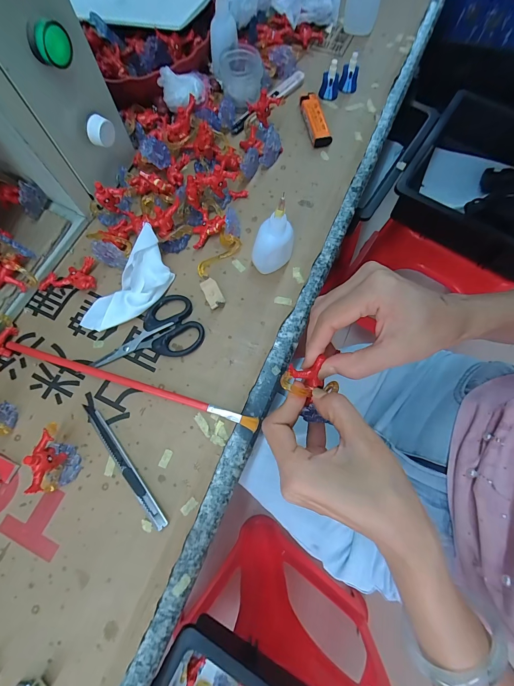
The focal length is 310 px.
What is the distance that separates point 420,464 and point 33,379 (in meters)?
0.409

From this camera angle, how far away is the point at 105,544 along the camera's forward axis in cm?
26.2

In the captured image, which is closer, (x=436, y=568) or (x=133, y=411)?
(x=436, y=568)

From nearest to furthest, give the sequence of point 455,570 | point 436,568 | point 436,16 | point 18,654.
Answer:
point 436,568, point 18,654, point 455,570, point 436,16

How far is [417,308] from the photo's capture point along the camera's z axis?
207 millimetres

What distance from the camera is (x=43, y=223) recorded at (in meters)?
0.346

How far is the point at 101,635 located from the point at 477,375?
1.469ft

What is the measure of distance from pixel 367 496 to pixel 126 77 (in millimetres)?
525

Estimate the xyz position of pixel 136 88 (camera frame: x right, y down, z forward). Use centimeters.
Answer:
(-14.9, -31.3, 38.0)

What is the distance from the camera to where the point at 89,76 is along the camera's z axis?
293 millimetres

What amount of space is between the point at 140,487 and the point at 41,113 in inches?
13.16

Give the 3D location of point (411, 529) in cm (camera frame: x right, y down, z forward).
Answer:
(9.4, 11.3, 18.8)

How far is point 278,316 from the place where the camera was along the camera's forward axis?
327 mm

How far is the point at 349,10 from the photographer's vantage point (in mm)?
478

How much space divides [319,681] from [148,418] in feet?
1.652

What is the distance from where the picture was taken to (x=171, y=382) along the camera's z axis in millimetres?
305

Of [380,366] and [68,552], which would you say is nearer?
[380,366]

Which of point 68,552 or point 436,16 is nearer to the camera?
point 68,552

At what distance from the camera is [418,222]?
2.013 feet

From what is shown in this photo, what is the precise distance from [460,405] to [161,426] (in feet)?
1.043

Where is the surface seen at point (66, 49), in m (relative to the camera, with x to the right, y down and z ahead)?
(-0.154, -0.237, 0.250)

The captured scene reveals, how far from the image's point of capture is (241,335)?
1.046 feet

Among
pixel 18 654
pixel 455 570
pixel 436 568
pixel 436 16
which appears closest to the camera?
pixel 436 568
